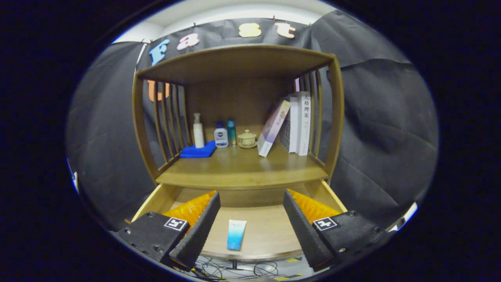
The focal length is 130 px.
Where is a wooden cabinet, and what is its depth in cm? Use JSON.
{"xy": [337, 118], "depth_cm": 26.6}
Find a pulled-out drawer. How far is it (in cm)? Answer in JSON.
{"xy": [270, 235], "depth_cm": 23.7}
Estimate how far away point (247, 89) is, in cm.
54.9
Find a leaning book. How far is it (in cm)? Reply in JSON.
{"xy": [273, 127], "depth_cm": 43.3}
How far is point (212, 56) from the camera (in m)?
0.238
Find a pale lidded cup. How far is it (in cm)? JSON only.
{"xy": [247, 138], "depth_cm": 54.2}
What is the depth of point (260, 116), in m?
0.595
